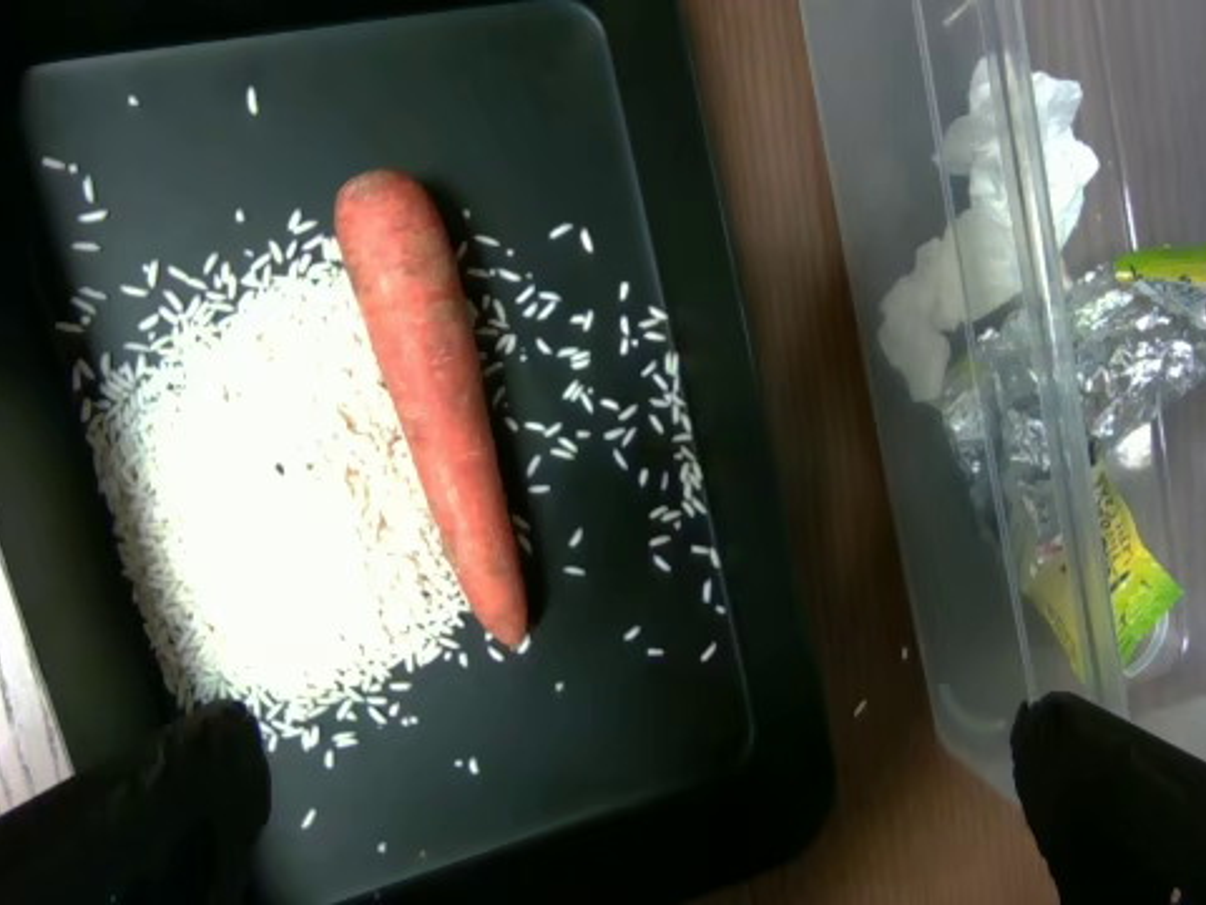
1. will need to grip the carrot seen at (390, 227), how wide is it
Looks like 23 mm.
